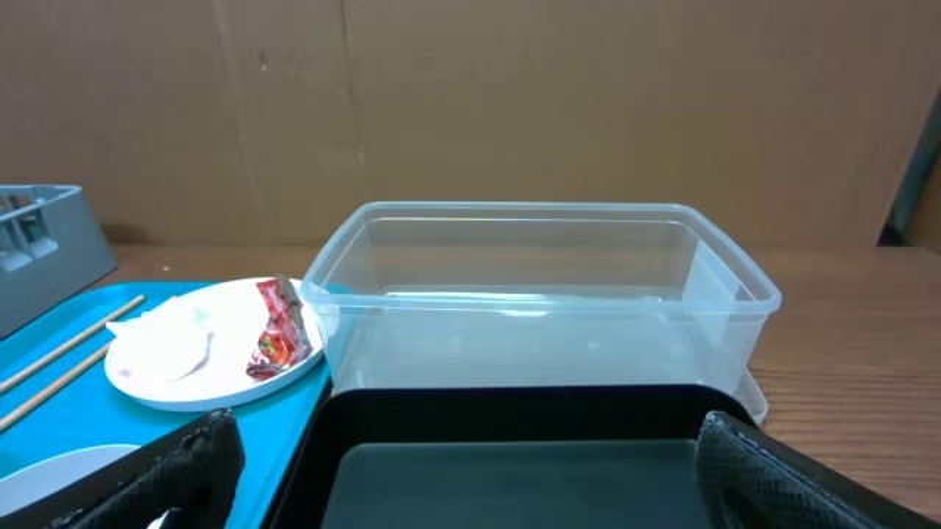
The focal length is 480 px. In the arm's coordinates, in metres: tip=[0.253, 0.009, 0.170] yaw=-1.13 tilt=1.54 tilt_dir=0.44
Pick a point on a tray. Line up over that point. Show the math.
Tray: pixel (90, 418)
Where the gripper would land: below the picture
Offset right in the picture ≈ -0.281 m
Offset up in the picture ≈ 0.189 m
Picture right, in the arm's axes = (cos(yaw), sin(yaw)) = (cos(-1.13), sin(-1.13)) = (0.427, -0.904)
Picture up, in the arm's axes = (-sin(yaw), cos(yaw)) = (0.904, 0.427)
Move = offset right · picture right + offset up · picture up = -0.281 · (0.427, -0.904) + 0.189 · (0.904, 0.427) = (0.051, 0.335) m
New position = tip + move = (0.253, 0.009) + (0.051, 0.335) = (0.304, 0.344) m
Length of the move = √(0.051² + 0.335²) = 0.339 m
Lined up already (within 0.02 m)? 0.339 ≥ 0.02, so no
